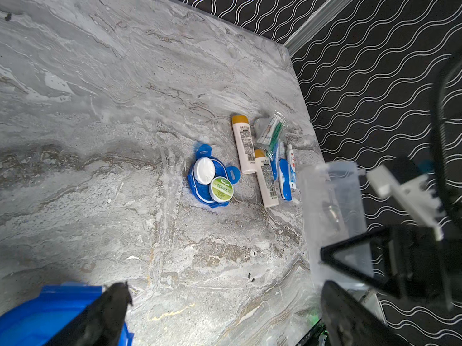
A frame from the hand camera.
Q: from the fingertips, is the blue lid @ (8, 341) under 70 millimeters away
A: Nope
